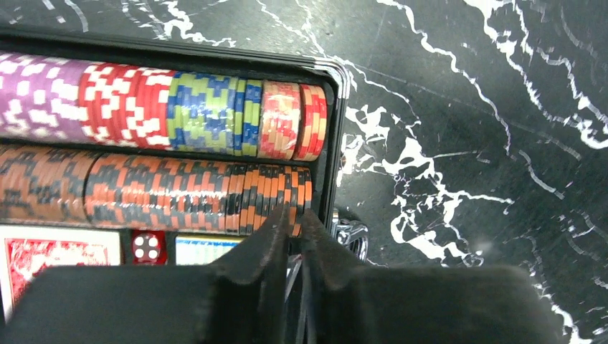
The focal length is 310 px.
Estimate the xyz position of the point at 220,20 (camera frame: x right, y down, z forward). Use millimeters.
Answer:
(-44, -88, 175)

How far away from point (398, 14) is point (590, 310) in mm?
283

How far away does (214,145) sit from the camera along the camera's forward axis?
0.490 ft

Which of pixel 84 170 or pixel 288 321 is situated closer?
pixel 84 170

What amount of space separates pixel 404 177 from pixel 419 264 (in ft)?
0.224

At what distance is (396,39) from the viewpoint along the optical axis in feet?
0.610

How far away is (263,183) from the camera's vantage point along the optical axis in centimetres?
15.7

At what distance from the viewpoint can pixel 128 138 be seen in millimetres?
146

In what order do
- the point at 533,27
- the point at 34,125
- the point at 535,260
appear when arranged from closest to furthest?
the point at 34,125 → the point at 533,27 → the point at 535,260

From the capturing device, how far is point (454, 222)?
22.0 cm

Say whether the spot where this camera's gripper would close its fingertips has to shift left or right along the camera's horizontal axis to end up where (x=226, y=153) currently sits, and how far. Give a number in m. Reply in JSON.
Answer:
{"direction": "left", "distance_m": 0.034}

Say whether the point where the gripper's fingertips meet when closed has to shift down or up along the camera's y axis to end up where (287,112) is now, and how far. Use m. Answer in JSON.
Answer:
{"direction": "up", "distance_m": 0.047}

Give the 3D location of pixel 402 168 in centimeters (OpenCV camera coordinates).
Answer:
(6.9, -0.4, 20.7)

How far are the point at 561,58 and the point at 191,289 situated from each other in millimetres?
260

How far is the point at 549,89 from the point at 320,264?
218mm

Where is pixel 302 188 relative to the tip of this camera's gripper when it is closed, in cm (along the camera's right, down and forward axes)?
(0.4, -1.1, 1.0)

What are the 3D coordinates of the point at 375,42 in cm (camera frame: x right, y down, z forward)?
(4.6, -8.0, 18.6)

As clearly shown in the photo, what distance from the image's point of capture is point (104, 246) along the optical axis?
17.4cm

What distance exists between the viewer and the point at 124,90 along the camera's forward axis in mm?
136

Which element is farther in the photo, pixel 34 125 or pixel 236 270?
pixel 34 125

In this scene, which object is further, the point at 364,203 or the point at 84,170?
the point at 364,203

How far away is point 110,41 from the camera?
0.141 m

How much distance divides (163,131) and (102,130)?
0.093ft

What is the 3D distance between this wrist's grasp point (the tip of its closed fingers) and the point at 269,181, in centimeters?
2.1

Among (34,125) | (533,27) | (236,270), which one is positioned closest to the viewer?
(236,270)

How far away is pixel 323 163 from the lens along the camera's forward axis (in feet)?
0.517

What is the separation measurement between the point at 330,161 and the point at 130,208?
0.333 ft
